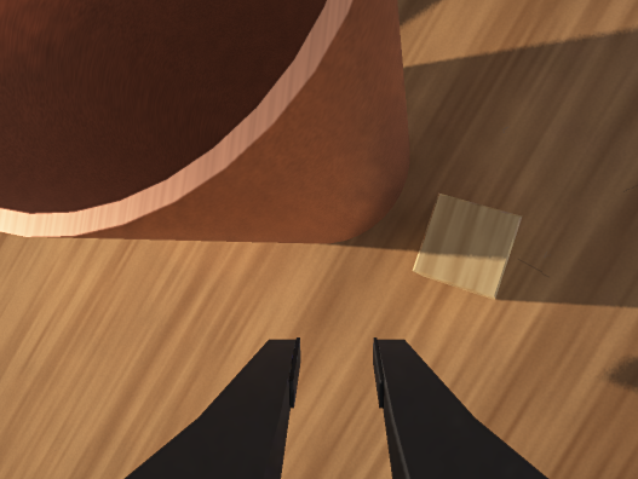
**Question:** i need the depth for the cup at (x=167, y=82)
No need to be exact.
**Answer:** 14 centimeters.

**Question:** ok so the cube at (x=466, y=246) and pixel (x=194, y=288), which one is further away from the camera in this shot
**Answer:** Pixel (x=194, y=288).

**Question:** Depth of pixel (x=199, y=117) from the viewer? No need to be exact.
**Answer:** 15 centimeters.

**Question:** Give me the depth of pixel (x=601, y=16). No need to be exact.
**Answer:** 15 centimeters.

**Question:** Identify whichever of pixel (x=488, y=280) and pixel (x=306, y=318) lies farther from the camera.
**Answer:** Pixel (x=306, y=318).

**Question:** How far into the scene is pixel (x=622, y=370), counting from the camera? No need to be exact.
**Answer:** 14 centimeters.

**Question:** I'm wondering how far the cup at (x=167, y=82) is from the cube at (x=466, y=246). No need to be exact.
**Answer:** 9 centimeters.

**Question:** What depth does the camera see pixel (x=136, y=123) at? No need to be exact.
**Answer:** 13 centimeters.

